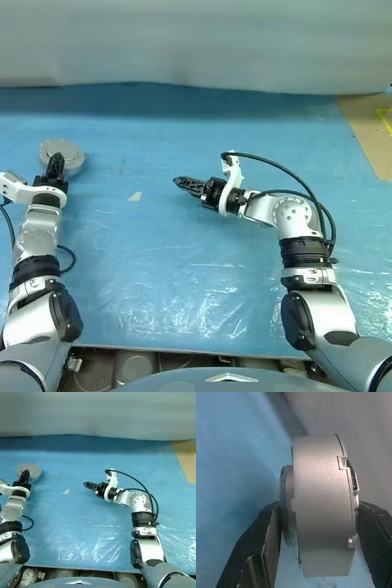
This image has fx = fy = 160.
### I want to know how far the housing @ (322,514) is from the spot at pixel (224,540). A rough figure will do.
7 centimetres

### I want to know how far the spot at pixel (337,440) is from the spot at pixel (233,521). A rough figure will do.
10 centimetres

### I want to know how far the spot at pixel (378,528) is from the spot at pixel (346,461). A rough figure will do.
4 centimetres

### I want to know how far the spot at pixel (199,559) is from the spot at pixel (207,470). A rough figure will do.
7 centimetres

### Camera distance of the housing @ (322,514)? A rough figure will do.
8 centimetres

### If I'm looking through this camera, how far away is the spot at pixel (207,470)? A rough figure will do.
13 centimetres

### Tell me the distance between the camera and the spot at pixel (199,559). A rough figure will do.
9 centimetres

